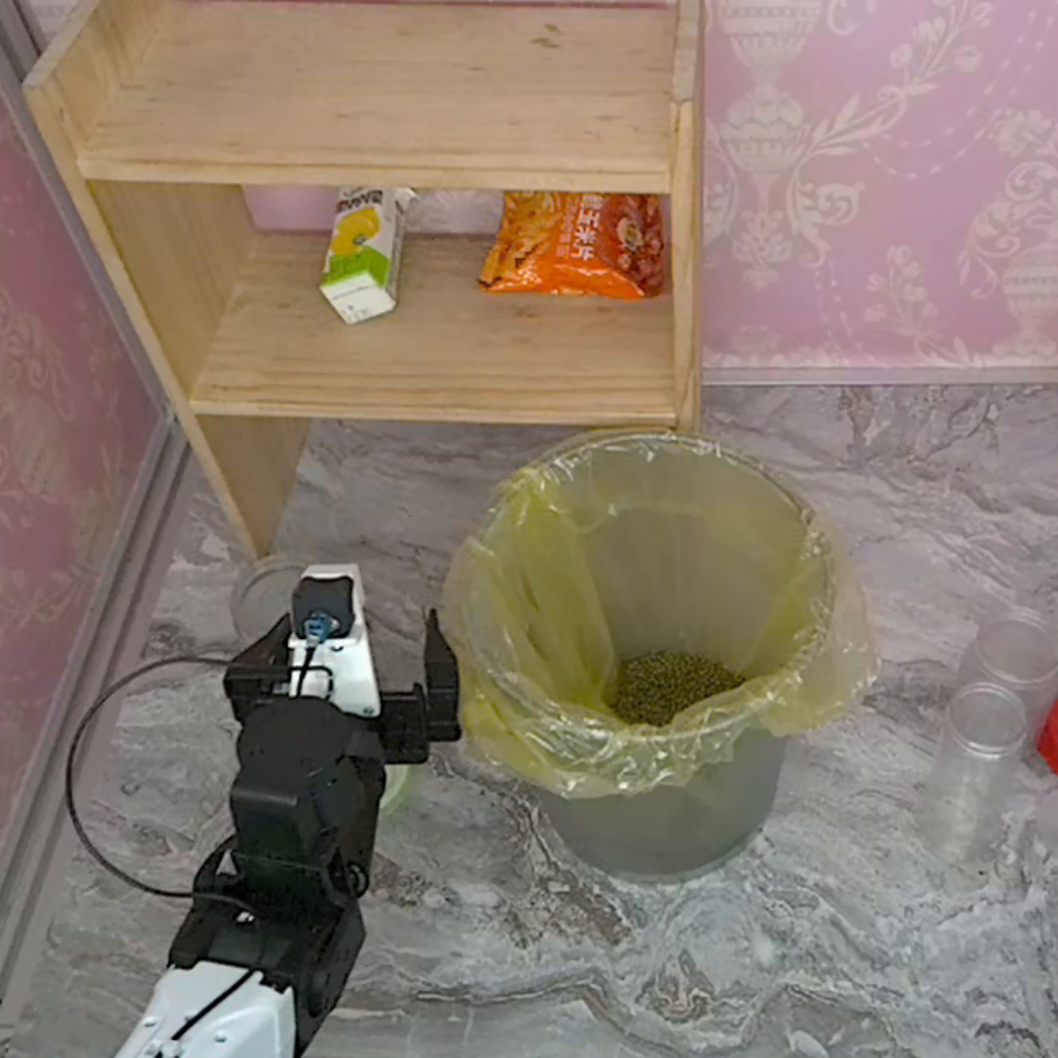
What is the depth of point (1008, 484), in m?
1.15
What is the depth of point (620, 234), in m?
0.98
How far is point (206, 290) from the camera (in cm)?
95.2
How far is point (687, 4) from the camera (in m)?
0.78
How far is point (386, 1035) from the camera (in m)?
0.84
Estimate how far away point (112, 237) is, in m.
0.80
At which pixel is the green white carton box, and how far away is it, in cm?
(360, 278), 94.1 cm
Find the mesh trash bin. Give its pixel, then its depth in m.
(717, 826), 0.924 m
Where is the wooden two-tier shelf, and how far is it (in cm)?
(321, 211), 99.2 cm
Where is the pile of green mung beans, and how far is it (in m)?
(656, 685), 0.981 m
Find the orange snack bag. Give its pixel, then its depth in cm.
(548, 244), 96.8 cm
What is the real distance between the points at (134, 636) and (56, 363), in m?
0.25
